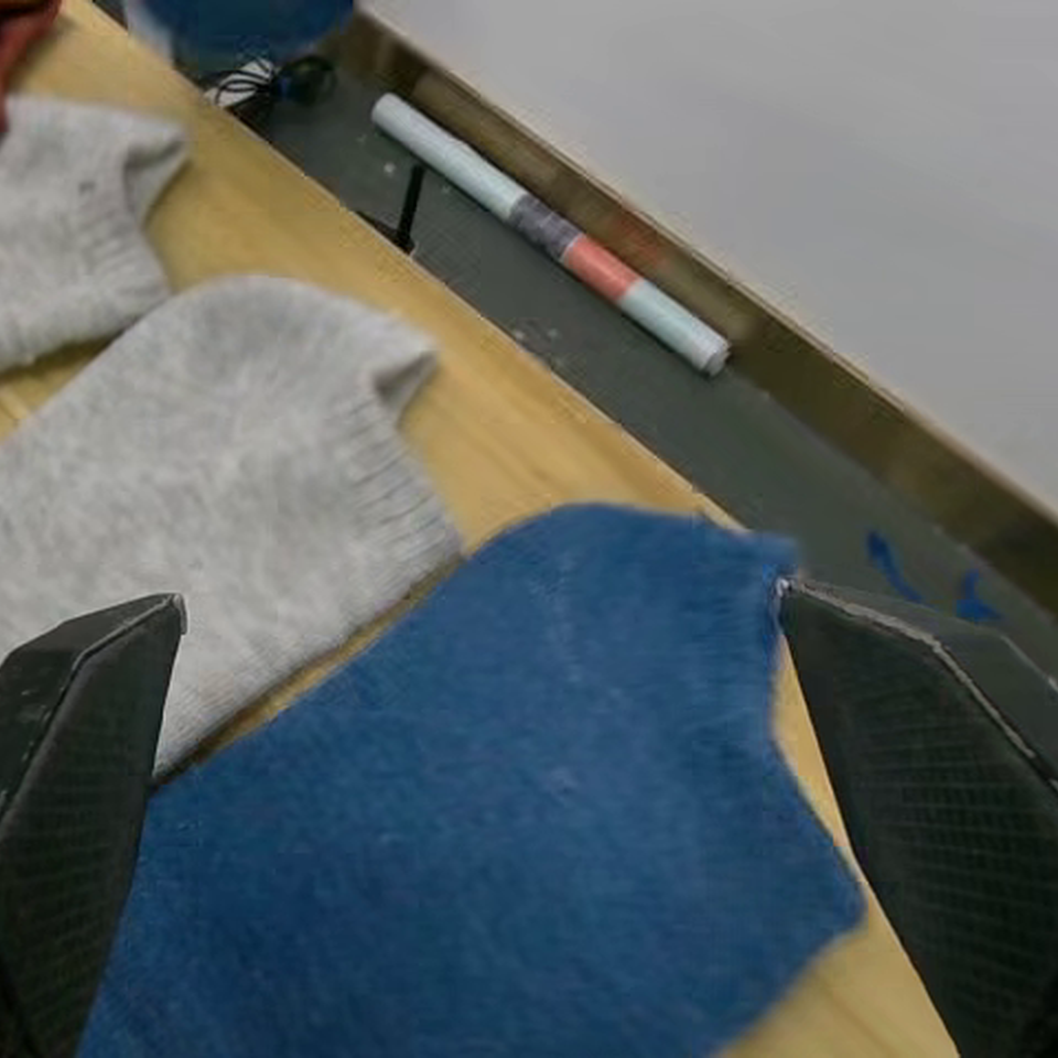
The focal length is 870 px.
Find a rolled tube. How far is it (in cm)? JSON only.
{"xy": [554, 232], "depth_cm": 105.7}
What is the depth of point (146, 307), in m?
0.207
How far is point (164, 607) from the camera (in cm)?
10.0
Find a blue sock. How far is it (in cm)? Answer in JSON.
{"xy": [523, 816], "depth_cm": 15.9}
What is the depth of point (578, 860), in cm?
15.6
